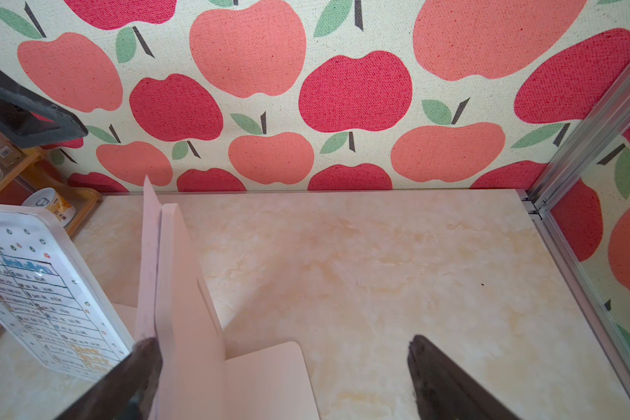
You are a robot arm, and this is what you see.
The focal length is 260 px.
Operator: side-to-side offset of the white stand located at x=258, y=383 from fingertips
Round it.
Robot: Roughly 4 cm to the left for the white stand located at x=258, y=383.
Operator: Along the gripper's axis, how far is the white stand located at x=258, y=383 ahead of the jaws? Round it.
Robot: 16 cm in the pointing direction.
